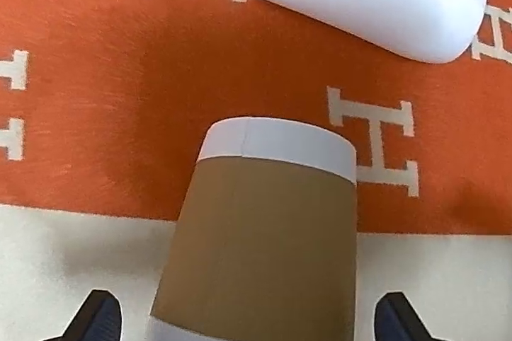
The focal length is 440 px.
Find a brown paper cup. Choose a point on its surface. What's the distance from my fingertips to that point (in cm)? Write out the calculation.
Where the fingertips would meet: pixel (249, 292), depth: about 13.1 cm
Brown paper cup: pixel (251, 332), depth: about 10.7 cm
Forward = object depth - fingertip depth = 10.7 - 13.1 = -2.4 cm
Right of the fingertips: about 0.0 cm
Down from the fingertips: about 0.5 cm
Distance = sqrt(forward^2 + right^2 + down^2) = sqrt((-2.4)^2 + 0.0^2 + 0.5^2) = 2.5 cm
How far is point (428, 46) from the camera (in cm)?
16.6
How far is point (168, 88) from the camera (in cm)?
17.2
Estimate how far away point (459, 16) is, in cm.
15.7
